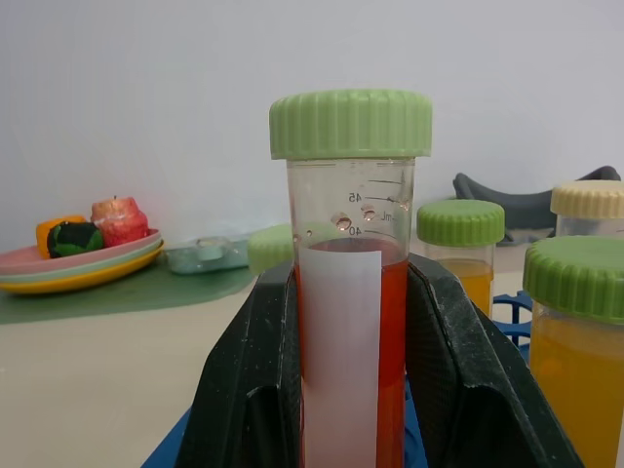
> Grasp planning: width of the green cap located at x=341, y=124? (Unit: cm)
1.2 centimeters.
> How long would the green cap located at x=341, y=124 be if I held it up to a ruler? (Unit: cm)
3.3 centimeters.
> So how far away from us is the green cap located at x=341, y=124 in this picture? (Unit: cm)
7.1 centimeters.
